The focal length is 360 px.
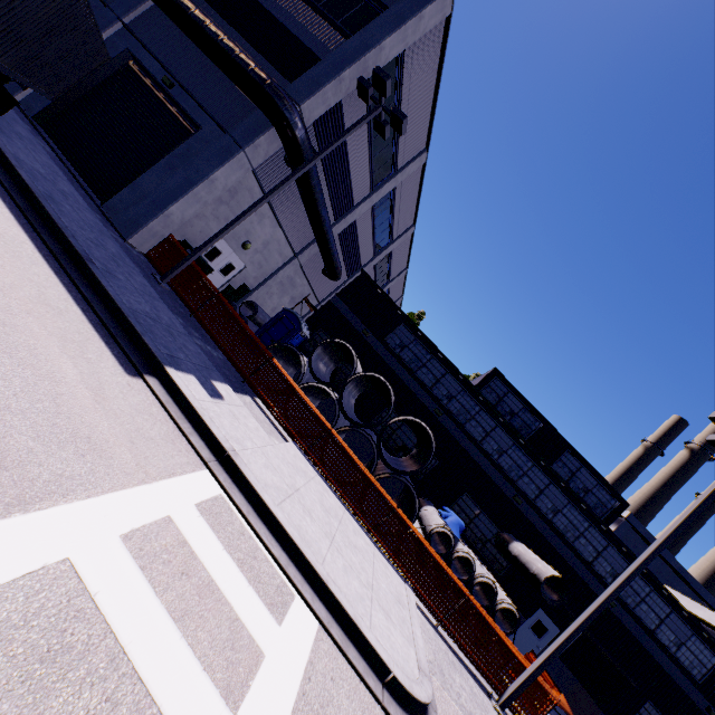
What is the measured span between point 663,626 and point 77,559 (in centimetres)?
2495

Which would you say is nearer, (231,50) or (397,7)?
(231,50)

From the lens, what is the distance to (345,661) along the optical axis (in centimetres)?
510

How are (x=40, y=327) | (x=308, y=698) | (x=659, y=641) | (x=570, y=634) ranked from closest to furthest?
(x=308, y=698)
(x=40, y=327)
(x=570, y=634)
(x=659, y=641)

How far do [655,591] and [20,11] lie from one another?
1147 inches

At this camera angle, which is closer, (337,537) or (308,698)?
(308,698)

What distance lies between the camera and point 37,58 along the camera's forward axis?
8328 mm

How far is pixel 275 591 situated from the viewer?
4902mm

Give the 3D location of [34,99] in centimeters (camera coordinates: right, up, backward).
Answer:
(-1231, 980, -1361)

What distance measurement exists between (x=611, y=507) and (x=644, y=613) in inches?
208

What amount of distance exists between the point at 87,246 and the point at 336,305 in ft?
46.4

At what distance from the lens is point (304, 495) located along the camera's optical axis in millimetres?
8023

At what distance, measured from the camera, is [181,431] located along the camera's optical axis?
5.92 m

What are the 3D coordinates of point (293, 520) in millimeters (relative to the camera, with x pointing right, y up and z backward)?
(-1164, -2945, -6477)

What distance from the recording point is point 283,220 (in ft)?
56.3

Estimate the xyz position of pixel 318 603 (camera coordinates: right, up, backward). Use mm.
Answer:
(-593, -3790, -5500)

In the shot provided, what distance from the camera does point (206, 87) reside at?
520 inches

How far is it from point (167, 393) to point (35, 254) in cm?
327

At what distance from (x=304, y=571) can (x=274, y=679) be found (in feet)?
6.66

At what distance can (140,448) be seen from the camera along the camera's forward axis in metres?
4.68

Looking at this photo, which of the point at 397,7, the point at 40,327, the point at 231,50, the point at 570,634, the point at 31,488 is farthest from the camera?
the point at 397,7

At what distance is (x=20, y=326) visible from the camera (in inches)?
175

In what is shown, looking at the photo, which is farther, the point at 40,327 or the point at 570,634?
the point at 570,634
